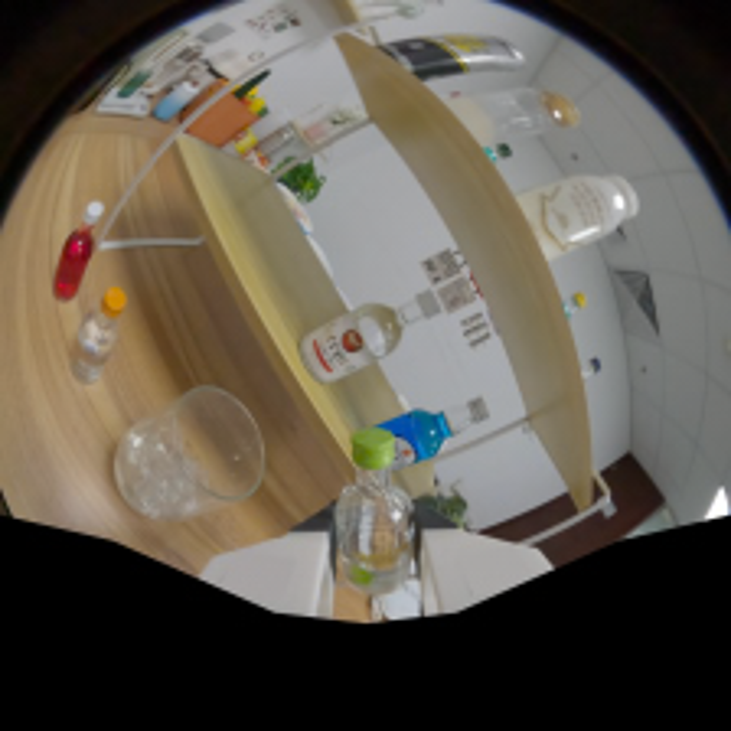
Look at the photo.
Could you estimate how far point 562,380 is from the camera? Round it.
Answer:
~6 in.
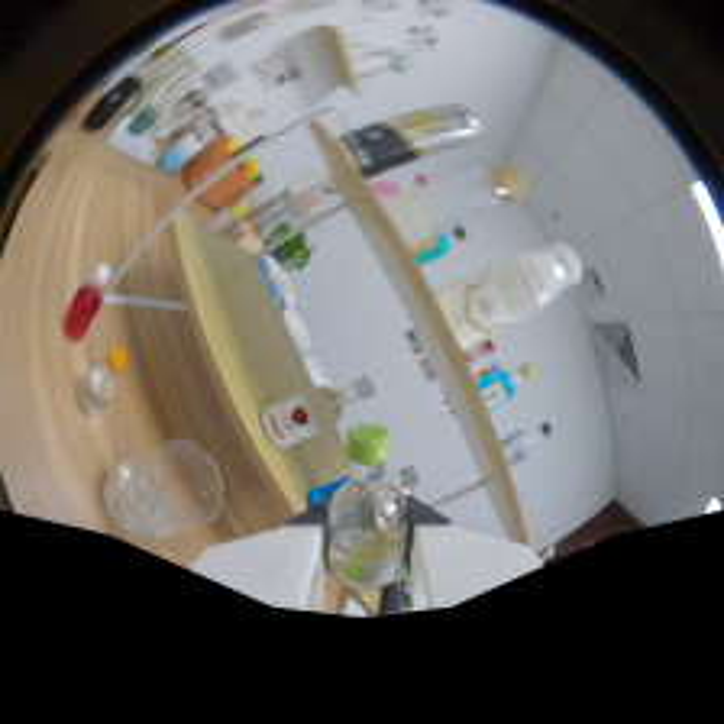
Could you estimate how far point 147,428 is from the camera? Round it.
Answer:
~10 in.
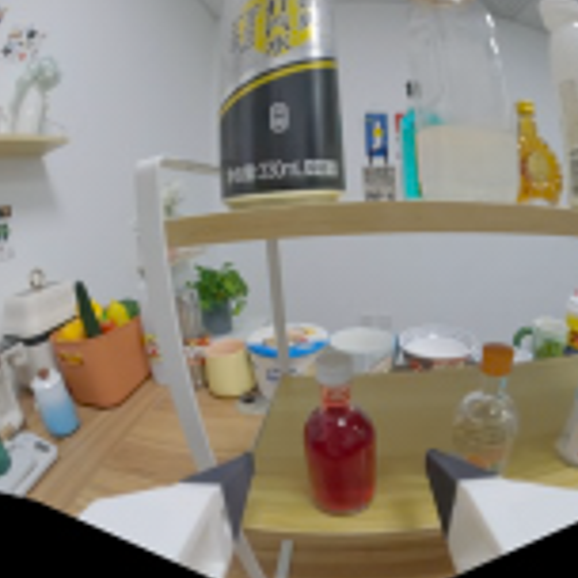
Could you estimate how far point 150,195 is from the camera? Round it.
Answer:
~4 in.
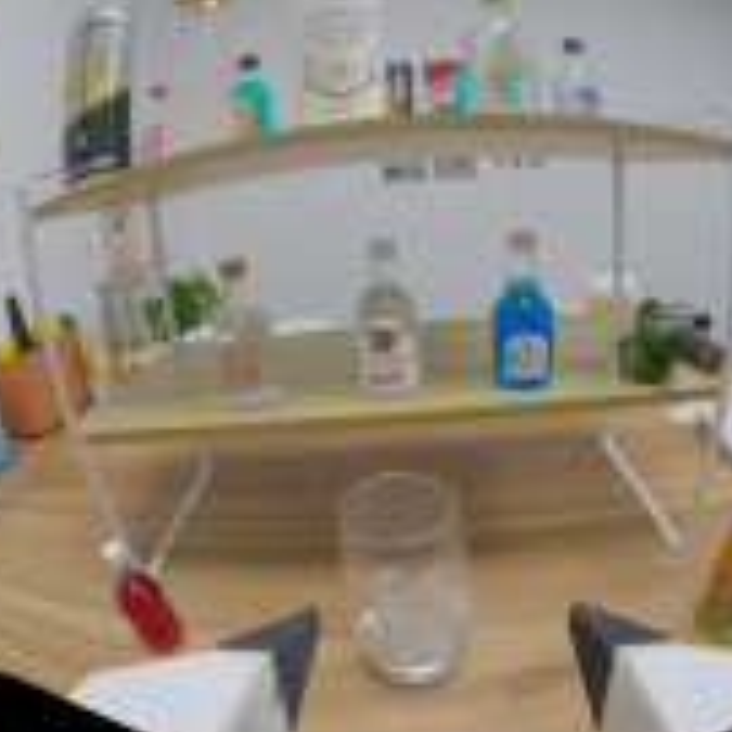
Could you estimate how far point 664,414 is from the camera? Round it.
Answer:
~21 in.
